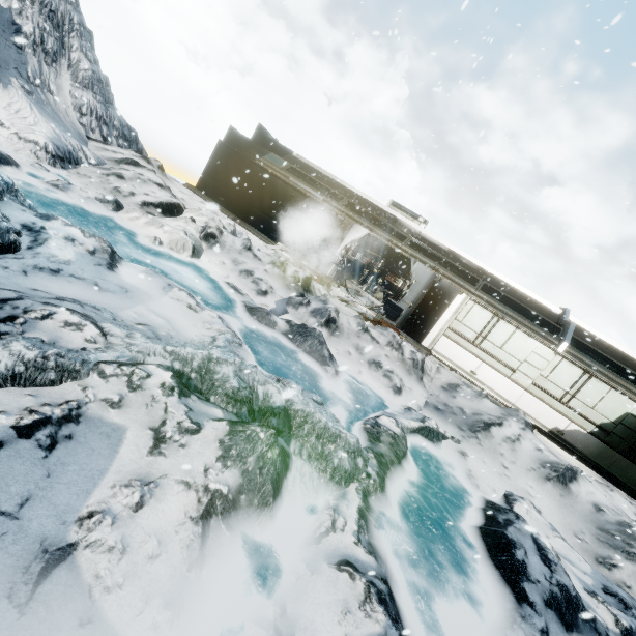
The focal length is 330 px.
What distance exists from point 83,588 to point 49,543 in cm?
38

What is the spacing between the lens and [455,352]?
1348 cm

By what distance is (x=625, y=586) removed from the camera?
6.75m

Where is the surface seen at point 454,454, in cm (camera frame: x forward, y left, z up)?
(815, -335, -335)

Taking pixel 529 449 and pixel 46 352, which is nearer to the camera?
pixel 46 352

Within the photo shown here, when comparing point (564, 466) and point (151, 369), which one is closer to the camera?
point (151, 369)

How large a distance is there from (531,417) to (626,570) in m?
6.01

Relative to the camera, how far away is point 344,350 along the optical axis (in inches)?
389

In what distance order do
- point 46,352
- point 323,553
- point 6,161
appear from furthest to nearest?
point 6,161
point 323,553
point 46,352

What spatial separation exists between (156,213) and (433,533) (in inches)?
446

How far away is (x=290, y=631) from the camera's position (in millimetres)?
2672

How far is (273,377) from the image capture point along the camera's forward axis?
6.14 meters

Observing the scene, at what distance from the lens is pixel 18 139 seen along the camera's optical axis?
30.7ft

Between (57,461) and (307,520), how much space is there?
2660 millimetres

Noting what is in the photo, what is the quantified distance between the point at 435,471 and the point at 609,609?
3.14 meters

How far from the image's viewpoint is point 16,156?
29.1 ft

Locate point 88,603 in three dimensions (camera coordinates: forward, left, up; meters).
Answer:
(2.14, 1.49, -1.85)

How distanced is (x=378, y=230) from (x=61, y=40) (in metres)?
14.8

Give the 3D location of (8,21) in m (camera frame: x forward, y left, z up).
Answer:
(11.80, 10.98, 10.55)

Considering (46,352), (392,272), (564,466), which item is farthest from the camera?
(392,272)

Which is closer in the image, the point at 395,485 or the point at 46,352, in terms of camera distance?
the point at 46,352

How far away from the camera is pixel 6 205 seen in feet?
18.5

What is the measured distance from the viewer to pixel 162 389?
143 inches
